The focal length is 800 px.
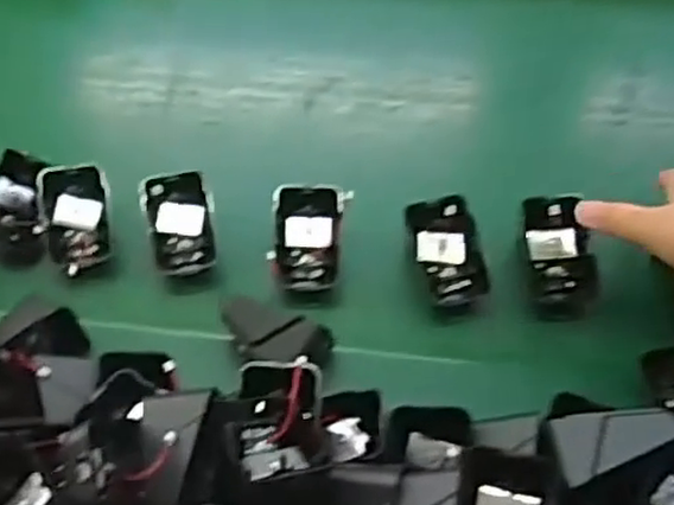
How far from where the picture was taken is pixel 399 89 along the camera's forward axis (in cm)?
65.4

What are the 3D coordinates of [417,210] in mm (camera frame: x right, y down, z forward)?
(49, -27, 515)

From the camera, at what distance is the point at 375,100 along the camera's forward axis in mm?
630

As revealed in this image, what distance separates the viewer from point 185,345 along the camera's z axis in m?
0.50

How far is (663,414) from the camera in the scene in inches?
15.57

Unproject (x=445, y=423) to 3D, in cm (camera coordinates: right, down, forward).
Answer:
(5.7, 9.2, 43.4)

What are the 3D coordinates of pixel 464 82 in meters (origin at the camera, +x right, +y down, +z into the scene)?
(0.099, -0.135, 0.650)

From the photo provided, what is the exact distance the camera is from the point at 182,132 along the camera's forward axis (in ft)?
1.99

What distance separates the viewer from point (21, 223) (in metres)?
0.53

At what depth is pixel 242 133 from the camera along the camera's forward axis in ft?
1.82

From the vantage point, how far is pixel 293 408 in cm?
39.6

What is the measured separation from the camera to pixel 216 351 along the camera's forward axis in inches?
19.80
